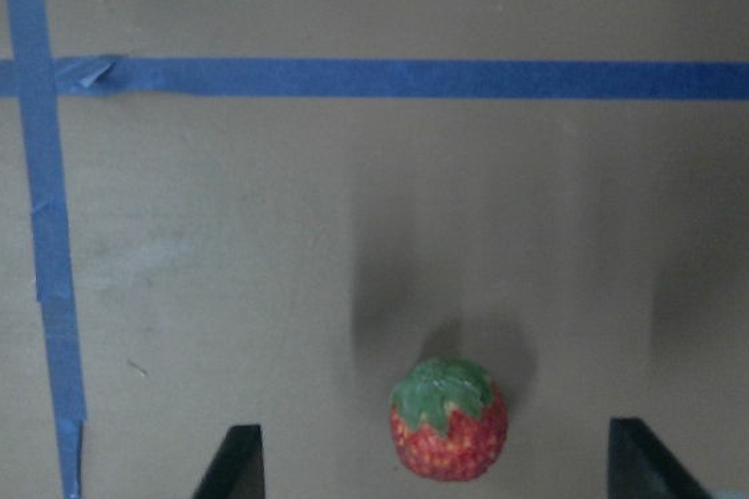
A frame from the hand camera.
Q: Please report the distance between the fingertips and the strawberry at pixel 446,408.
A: 1.2 centimetres, roughly.
